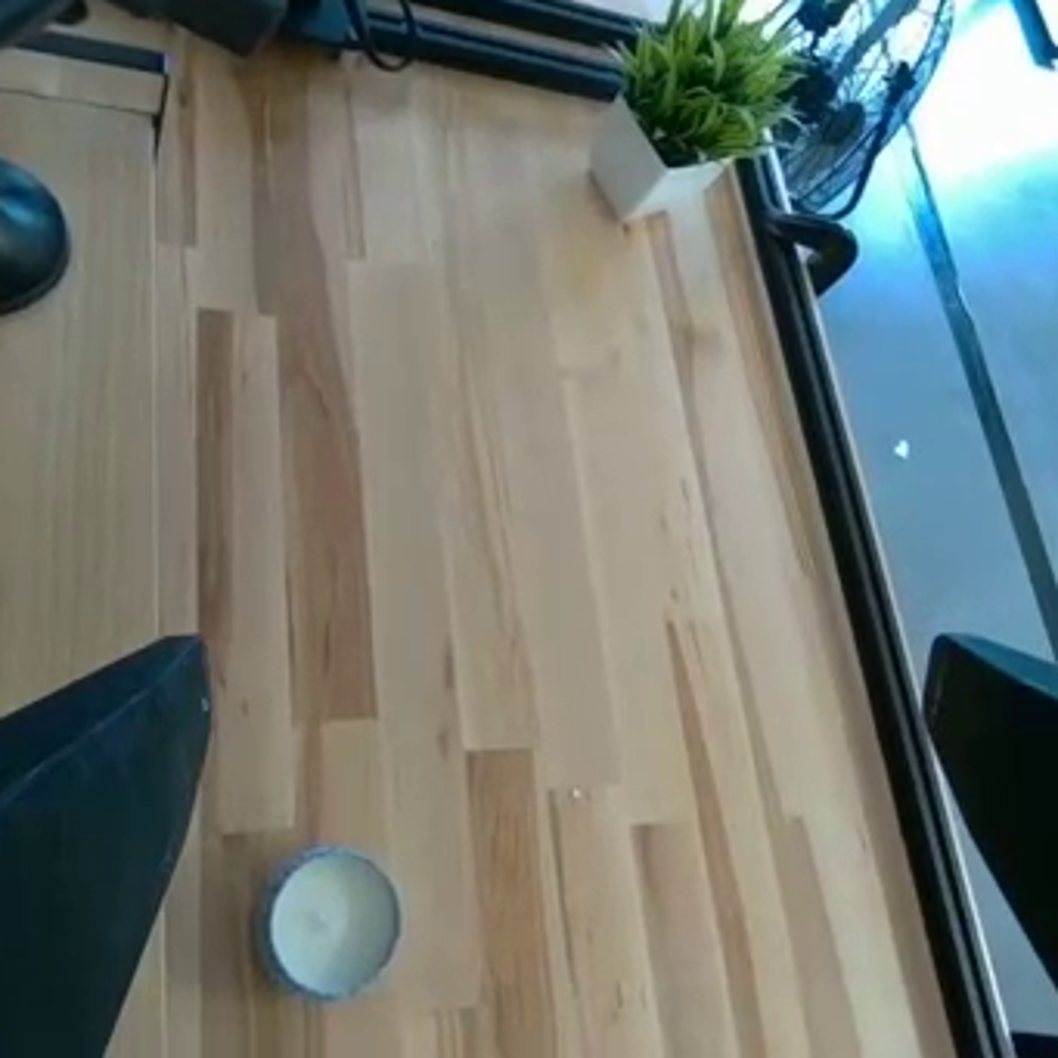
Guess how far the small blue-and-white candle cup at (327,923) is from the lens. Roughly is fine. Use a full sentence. The small blue-and-white candle cup at (327,923) sits 44 cm from the camera.
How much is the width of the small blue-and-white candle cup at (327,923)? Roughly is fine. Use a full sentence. The width across the small blue-and-white candle cup at (327,923) works out to 6 cm.
